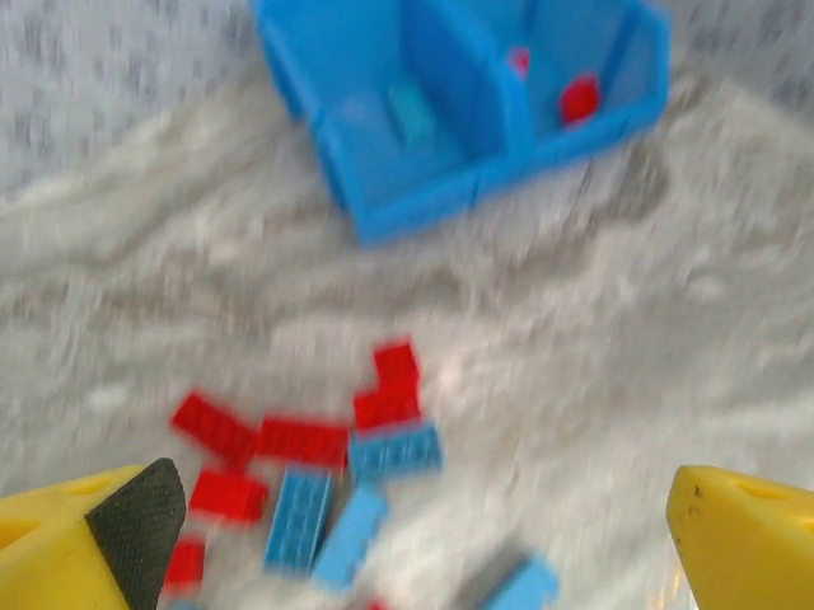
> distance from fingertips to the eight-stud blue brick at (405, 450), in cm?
~26.5 cm.
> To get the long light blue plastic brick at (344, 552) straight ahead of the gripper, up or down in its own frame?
Down.
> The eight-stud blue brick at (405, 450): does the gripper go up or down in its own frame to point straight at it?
Down.
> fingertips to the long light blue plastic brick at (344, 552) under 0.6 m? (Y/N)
Y.
